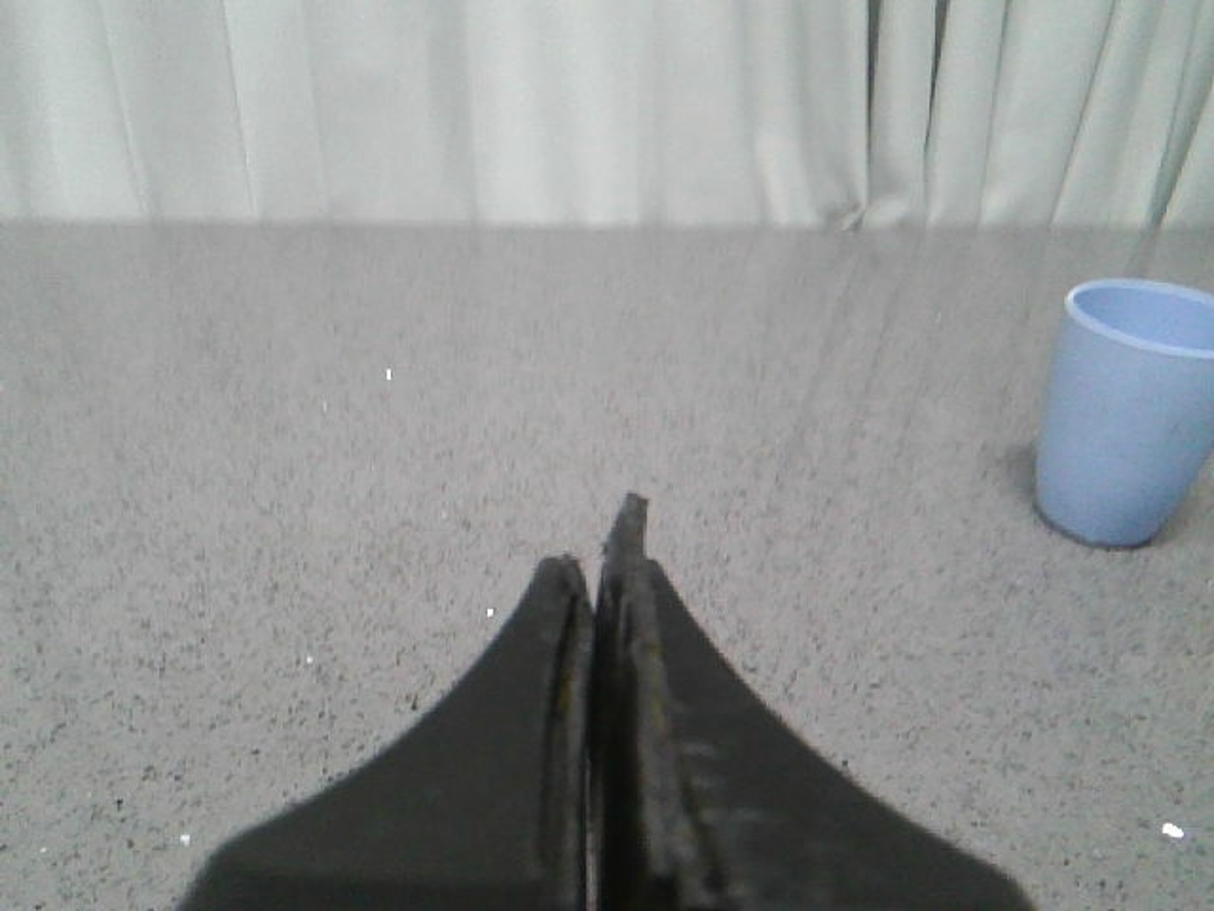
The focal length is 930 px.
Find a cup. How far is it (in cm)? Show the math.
Location: (1127, 427)
Endpoints: (1109, 545), (1153, 281)
Apparent size = √((1153 − 1109)² + (545 − 281)²) = 268 px
Real size ≈ 12.4 cm
Distance from the camera = focal length × real size / apparent size = 930 × 12.4 / 268 = 43.0 cm
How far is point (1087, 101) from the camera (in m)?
0.80
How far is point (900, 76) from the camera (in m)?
0.77
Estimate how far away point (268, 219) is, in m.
0.80
